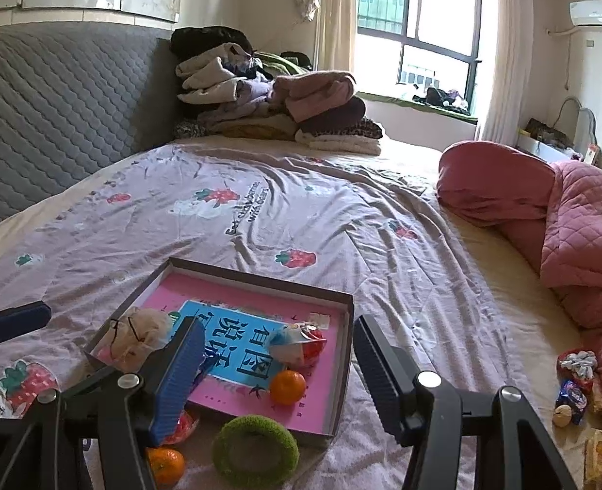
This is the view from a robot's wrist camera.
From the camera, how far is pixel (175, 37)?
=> The camera is 114.7 cm from pixel (175, 37).
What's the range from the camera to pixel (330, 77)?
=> Roughly 113.0 cm from the viewpoint.
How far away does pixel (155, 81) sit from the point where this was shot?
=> I'd estimate 109.6 cm.
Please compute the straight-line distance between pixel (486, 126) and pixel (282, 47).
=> It's about 205.3 cm.
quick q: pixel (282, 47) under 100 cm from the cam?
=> no
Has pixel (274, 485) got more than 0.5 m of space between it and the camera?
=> no
